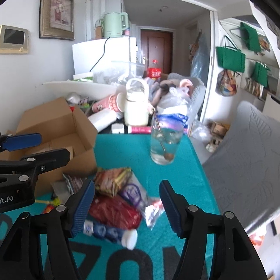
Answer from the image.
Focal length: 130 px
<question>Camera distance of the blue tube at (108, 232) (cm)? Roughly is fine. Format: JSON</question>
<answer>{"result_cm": 16}</answer>
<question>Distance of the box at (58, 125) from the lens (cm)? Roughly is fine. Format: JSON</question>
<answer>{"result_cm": 41}</answer>
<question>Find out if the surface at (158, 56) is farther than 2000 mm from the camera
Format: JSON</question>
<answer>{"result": true}</answer>
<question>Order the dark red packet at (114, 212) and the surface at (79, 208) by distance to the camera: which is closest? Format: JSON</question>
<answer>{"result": "surface at (79, 208)"}</answer>
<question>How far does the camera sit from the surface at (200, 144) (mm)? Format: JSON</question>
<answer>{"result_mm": 1719}</answer>
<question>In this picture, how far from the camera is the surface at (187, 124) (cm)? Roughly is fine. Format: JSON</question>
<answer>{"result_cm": 50}</answer>
